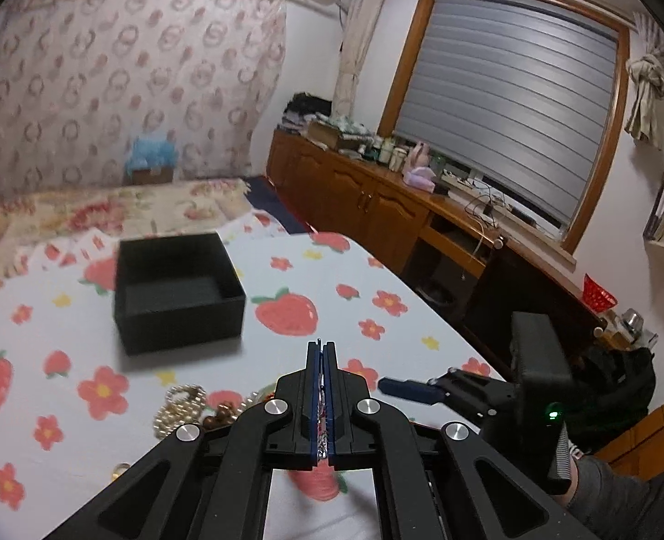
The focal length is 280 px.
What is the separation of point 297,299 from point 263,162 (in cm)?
220.3

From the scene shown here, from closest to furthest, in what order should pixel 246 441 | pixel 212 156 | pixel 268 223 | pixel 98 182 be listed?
pixel 246 441
pixel 268 223
pixel 98 182
pixel 212 156

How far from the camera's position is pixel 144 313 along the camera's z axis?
20.1 cm

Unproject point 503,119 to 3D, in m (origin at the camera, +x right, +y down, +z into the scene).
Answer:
(1.035, -0.907, 1.286)

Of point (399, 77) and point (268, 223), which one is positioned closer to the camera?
point (268, 223)

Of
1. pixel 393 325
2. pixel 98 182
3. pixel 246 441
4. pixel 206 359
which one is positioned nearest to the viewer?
pixel 246 441

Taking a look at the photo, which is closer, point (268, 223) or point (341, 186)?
point (268, 223)

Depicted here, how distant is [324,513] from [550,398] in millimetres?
181

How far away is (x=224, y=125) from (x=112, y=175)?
3.025 ft

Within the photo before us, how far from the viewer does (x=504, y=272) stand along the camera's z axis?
75.7cm

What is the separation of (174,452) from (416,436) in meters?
0.06

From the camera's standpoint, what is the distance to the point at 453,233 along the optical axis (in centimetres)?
131.6

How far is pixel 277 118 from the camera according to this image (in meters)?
2.10

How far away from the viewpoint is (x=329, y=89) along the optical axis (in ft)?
6.96

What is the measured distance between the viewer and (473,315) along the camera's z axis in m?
0.89

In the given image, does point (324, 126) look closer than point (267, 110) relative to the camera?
Yes

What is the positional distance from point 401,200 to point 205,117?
1.52 metres

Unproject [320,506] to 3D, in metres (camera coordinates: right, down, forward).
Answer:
(-0.007, 0.184, 0.164)

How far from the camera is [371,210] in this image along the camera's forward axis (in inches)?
61.44

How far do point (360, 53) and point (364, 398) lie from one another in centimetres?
240.9

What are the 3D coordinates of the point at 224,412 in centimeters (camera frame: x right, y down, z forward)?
(-9.0, 11.9, 20.3)

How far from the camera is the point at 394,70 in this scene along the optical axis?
167.1 cm

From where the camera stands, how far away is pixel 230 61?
1.54 m
